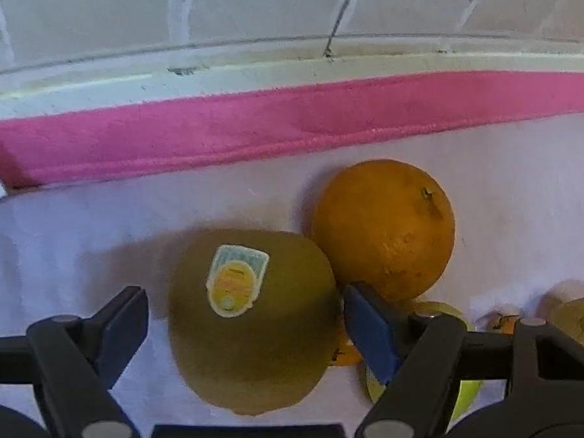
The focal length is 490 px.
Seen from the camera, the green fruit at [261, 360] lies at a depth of 6 inches.
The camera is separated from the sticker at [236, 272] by 6 inches.
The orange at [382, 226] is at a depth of 7 inches.
